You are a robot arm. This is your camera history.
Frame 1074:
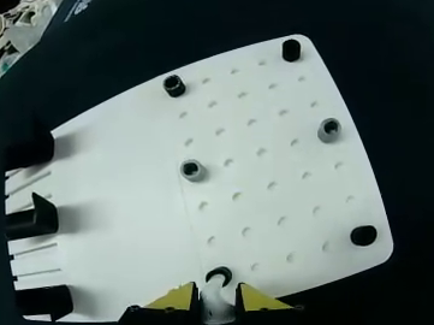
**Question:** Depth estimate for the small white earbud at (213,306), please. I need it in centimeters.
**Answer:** 12.0

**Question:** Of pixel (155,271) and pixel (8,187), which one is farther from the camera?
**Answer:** pixel (8,187)

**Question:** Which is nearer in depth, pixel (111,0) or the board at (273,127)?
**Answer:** board at (273,127)

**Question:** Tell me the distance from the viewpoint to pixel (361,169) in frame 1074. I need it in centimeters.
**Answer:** 12.8

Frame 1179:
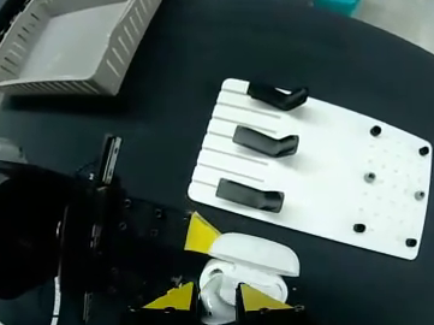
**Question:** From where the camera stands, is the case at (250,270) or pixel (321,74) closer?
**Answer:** case at (250,270)

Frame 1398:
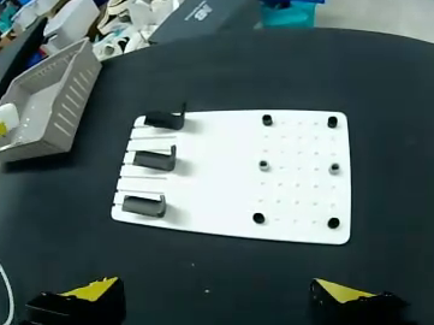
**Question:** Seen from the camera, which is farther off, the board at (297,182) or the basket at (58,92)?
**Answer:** basket

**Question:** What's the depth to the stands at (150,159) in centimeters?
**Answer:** 30.8

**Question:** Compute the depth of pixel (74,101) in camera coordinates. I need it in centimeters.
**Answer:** 42.3

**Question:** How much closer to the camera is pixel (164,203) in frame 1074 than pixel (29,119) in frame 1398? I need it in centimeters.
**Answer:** 38.7

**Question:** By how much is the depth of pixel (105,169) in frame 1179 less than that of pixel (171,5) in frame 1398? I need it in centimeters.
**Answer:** 61.7

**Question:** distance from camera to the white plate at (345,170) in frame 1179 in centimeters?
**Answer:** 26.8

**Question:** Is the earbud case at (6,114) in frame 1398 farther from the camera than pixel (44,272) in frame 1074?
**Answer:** yes

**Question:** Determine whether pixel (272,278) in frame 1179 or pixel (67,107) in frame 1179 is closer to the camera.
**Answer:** pixel (272,278) in frame 1179

